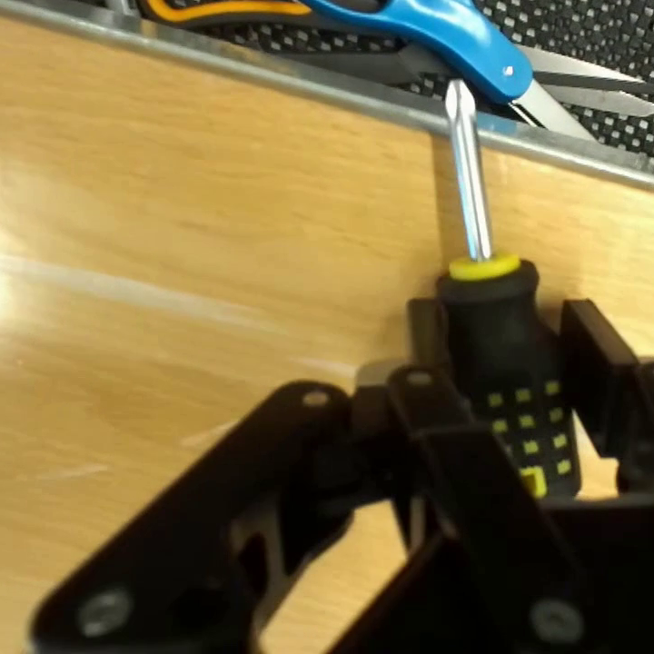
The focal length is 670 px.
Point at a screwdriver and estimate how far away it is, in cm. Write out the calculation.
Position in the image: (500, 341)
Endpoints: (440, 301), (537, 283)
Span in pixels = √((537 - 440)² + (301 - 283)²) = 99 px
True span ≈ 2.2 cm
Distance = focal length · true span / span in pixels = 670 · 2.2 / 99 = 14.9 cm
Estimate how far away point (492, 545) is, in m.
0.076
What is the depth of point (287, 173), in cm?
15.2
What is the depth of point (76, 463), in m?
0.186
